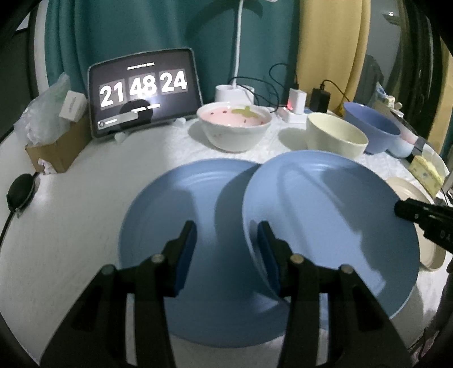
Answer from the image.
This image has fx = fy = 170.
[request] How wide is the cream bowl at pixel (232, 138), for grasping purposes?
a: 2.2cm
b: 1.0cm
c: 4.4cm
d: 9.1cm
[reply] d: 9.1cm
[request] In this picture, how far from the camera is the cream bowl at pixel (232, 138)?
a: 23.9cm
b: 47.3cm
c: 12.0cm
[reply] a: 23.9cm
